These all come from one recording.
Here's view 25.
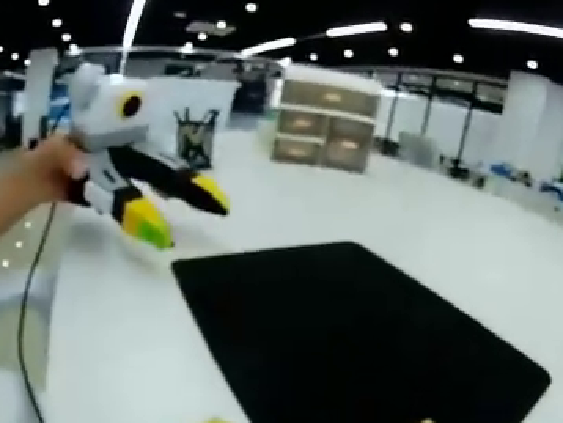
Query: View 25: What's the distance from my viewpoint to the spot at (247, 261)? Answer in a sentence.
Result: The range from the camera to the spot at (247, 261) is 297 mm.
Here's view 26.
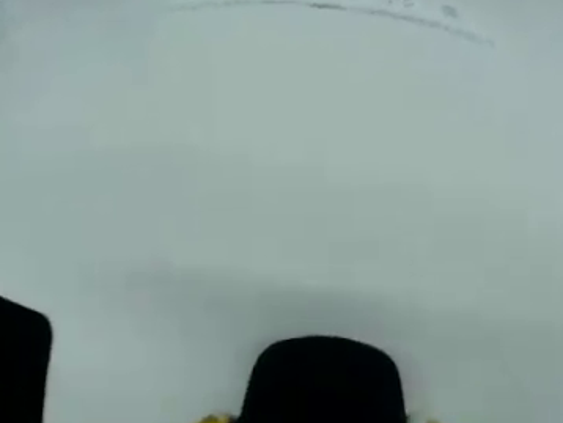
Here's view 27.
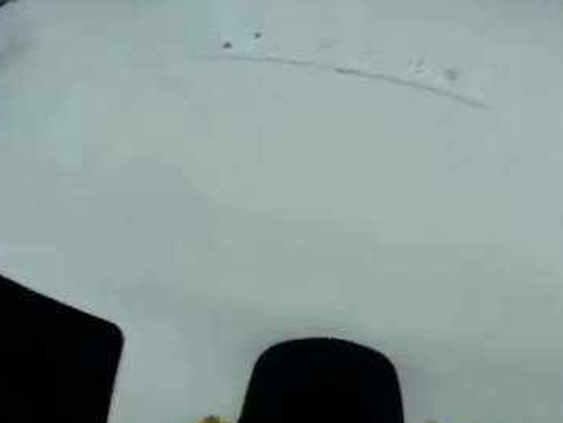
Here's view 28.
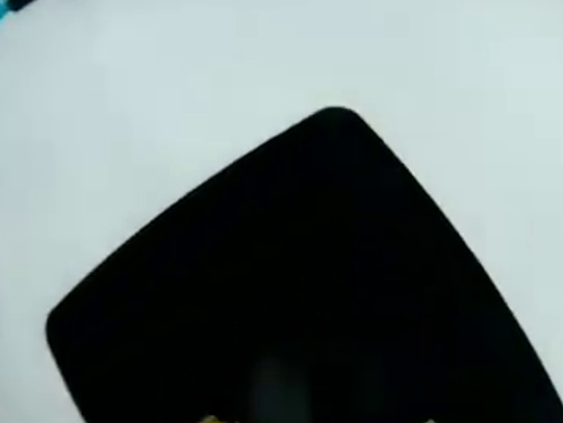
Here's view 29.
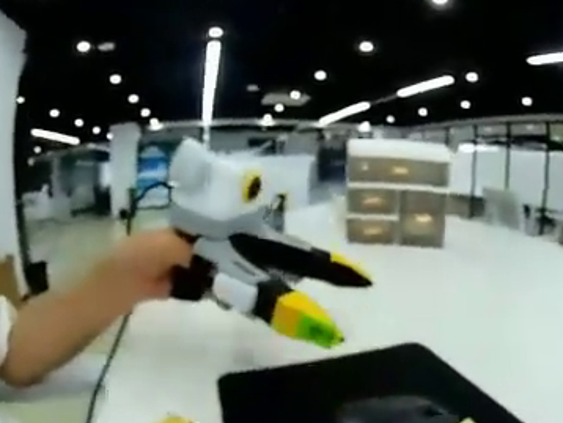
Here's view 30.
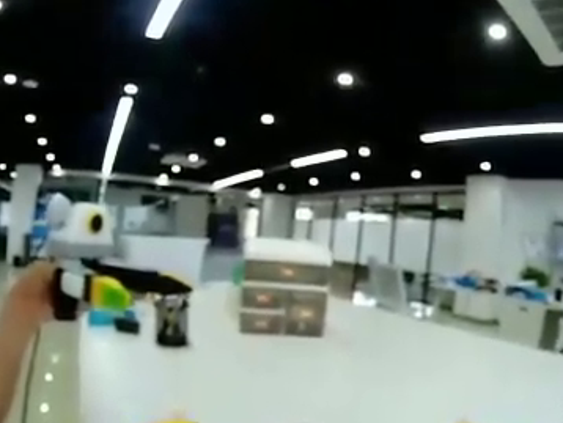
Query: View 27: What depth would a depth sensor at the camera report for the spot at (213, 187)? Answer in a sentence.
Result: In camera coordinates, the spot at (213, 187) has a depth of 245 mm.
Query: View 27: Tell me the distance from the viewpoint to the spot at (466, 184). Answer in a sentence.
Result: As far as I can tell, the spot at (466, 184) is 231 mm from the camera.
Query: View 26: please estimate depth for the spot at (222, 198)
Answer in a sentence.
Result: The spot at (222, 198) has a depth from the camera of 158 mm.
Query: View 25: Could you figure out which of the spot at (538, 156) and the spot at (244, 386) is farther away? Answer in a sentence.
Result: Of the spot at (538, 156) and the spot at (244, 386), the one farther from the camera is the spot at (538, 156).
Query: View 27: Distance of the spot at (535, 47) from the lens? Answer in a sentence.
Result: In camera coordinates, the spot at (535, 47) has a depth of 338 mm.
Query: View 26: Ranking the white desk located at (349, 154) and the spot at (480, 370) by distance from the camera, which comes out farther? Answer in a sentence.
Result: Measured from the camera, the farther of the white desk located at (349, 154) and the spot at (480, 370) is the white desk located at (349, 154).
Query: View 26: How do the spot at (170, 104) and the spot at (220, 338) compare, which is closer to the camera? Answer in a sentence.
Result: Comparing the spot at (170, 104) with the spot at (220, 338), the nearer to the camera is the spot at (220, 338).
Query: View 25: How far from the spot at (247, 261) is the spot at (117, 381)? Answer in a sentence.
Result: The spot at (117, 381) and the spot at (247, 261) sit about 167 mm from each other.
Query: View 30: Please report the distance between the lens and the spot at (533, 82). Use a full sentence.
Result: The distance between the camera and the spot at (533, 82) comes out to 2446 mm.
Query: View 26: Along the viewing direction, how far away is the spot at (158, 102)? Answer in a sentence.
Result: From the lens, the spot at (158, 102) is about 194 mm away.
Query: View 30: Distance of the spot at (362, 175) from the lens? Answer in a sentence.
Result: In camera coordinates, the spot at (362, 175) has a depth of 6295 mm.
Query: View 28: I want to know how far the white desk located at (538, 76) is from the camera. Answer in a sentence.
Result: The distance from the camera to the white desk located at (538, 76) is 168 mm.
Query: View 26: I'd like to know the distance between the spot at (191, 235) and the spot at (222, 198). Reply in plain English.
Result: Straight-line distance, the spot at (191, 235) to the spot at (222, 198): 22 mm.
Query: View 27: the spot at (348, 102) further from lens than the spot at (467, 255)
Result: yes
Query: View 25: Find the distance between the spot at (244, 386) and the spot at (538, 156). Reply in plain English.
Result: Straight-line distance, the spot at (244, 386) to the spot at (538, 156): 5639 mm.
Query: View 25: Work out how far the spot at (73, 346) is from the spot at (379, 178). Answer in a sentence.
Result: In the real scene, the spot at (73, 346) and the spot at (379, 178) are separated by 778 mm, point to point.
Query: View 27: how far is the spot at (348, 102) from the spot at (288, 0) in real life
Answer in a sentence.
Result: Between the spot at (288, 0) and the spot at (348, 102), the distance is 222 mm.
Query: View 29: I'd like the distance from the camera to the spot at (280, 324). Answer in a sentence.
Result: Seen from the camera, the spot at (280, 324) lies at a depth of 218 mm.
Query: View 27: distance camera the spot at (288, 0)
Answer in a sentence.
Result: The estimated depth of the spot at (288, 0) from the camera is 381 mm.
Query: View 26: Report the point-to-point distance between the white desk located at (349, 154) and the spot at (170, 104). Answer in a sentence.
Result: Taking depth into account, the white desk located at (349, 154) and the spot at (170, 104) are 113 mm apart.
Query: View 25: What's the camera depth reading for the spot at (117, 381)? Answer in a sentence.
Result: The photo places the spot at (117, 381) at a depth of 146 mm.
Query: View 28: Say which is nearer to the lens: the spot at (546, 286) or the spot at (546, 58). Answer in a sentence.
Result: Looking at the spot at (546, 286) and the spot at (546, 58), the camera sits closer to the spot at (546, 286).
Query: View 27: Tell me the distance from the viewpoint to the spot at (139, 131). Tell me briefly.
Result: The camera depth at the spot at (139, 131) is 284 mm.
